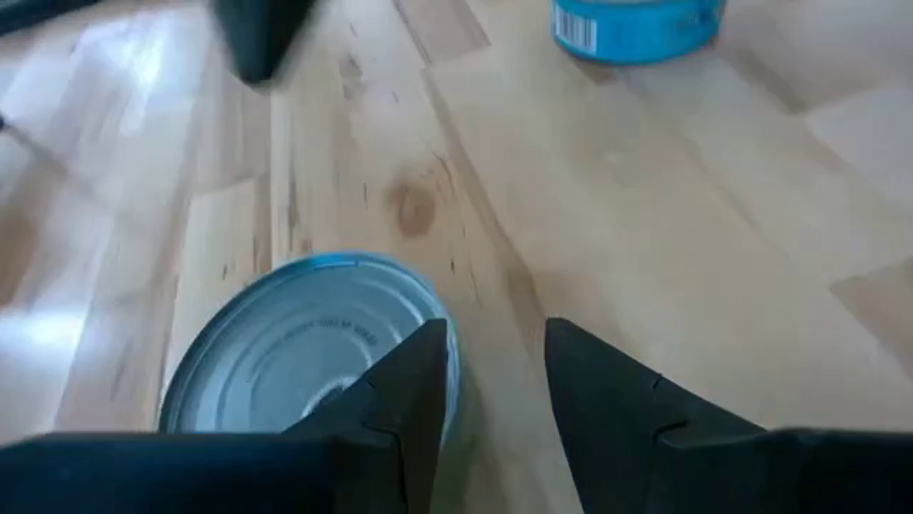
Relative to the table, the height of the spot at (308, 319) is 2.2 cm.
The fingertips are 4.0 cm off the table.
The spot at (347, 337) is 1.9 cm above the table.
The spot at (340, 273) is 2.4 cm above the table.
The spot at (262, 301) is 2.6 cm above the table.
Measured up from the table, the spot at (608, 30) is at 1.9 cm.
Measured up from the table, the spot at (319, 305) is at 2.2 cm.
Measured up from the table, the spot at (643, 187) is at 0.0 cm.
